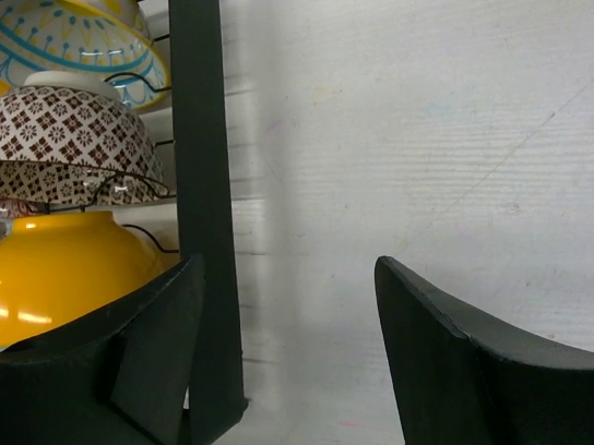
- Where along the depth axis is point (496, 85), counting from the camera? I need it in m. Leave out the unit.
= 0.222
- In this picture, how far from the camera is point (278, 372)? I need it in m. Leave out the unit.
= 0.274
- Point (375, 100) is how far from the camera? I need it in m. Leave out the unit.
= 0.247
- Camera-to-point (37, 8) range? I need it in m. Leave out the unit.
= 0.256
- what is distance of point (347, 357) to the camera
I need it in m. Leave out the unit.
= 0.256
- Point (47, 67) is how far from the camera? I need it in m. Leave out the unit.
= 0.285
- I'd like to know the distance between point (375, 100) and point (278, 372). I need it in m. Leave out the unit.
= 0.177
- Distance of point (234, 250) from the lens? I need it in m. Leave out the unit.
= 0.264
